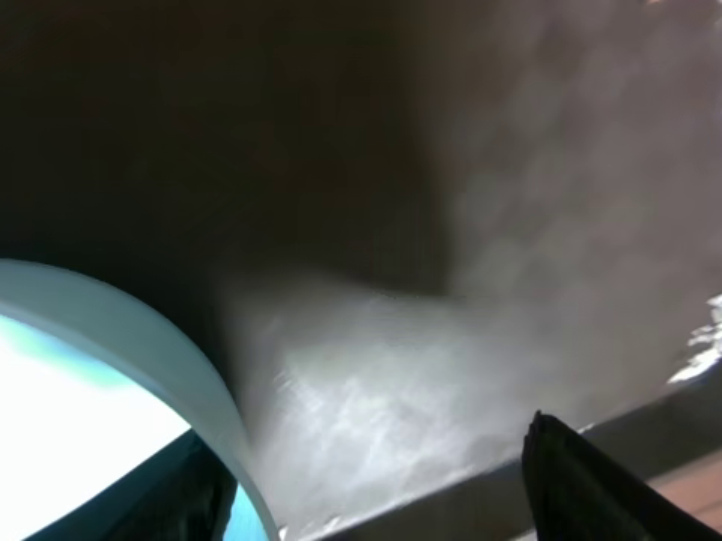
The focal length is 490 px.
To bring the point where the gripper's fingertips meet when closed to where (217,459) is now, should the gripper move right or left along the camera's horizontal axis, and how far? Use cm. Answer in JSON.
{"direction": "left", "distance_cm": 2.8}

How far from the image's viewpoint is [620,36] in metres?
0.108

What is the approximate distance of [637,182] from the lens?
0.118 meters

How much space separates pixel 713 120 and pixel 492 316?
0.072 meters

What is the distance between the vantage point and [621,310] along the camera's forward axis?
0.127 metres

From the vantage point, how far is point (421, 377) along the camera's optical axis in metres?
0.123

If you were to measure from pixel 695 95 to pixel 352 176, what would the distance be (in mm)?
85

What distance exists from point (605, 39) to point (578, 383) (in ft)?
0.282

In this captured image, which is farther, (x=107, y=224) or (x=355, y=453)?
(x=355, y=453)

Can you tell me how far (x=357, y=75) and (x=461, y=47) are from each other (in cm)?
2.3

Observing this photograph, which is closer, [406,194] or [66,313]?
[66,313]

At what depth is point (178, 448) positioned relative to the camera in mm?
80

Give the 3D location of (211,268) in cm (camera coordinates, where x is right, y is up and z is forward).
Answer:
(-3.3, 0.0, 10.8)

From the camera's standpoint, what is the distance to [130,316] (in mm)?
97

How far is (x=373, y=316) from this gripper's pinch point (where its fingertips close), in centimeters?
3.2

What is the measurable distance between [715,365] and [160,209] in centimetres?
15.1

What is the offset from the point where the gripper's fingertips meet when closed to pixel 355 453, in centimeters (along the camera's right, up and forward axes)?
(-0.3, -1.3, 3.1)

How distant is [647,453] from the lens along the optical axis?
0.440ft

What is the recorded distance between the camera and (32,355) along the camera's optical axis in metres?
0.106

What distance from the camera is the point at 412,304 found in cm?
11.7

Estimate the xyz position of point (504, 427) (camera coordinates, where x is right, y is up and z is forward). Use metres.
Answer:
(0.039, -0.042, 0.130)

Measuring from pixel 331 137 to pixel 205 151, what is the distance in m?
0.026

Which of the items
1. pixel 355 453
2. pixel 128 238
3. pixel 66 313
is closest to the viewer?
pixel 66 313

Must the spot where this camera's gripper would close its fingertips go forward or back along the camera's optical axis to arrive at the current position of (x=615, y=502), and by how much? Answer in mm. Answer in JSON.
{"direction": "back", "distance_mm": 35}

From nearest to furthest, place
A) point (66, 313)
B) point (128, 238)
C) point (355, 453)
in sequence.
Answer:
point (66, 313), point (128, 238), point (355, 453)

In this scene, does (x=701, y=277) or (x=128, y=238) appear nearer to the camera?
(x=128, y=238)

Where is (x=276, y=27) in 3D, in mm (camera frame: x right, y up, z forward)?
(-17, 49, 98)
